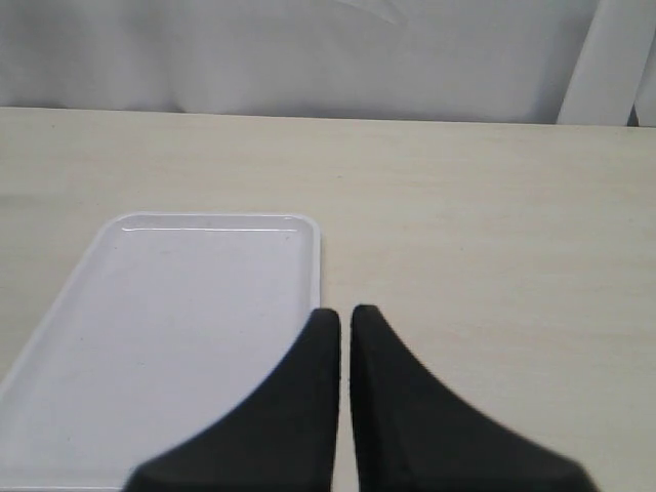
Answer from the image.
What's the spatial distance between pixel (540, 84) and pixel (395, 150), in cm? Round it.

Straight line: 23 cm.

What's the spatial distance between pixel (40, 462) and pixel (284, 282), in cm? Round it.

Straight line: 20 cm.

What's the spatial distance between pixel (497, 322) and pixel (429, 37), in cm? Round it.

Straight line: 41 cm.

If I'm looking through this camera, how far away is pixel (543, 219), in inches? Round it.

The depth is 20 in.

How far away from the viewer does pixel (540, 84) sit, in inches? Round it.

I'd estimate 27 in.

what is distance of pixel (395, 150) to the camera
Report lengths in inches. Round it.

Somewhere near 24 in.

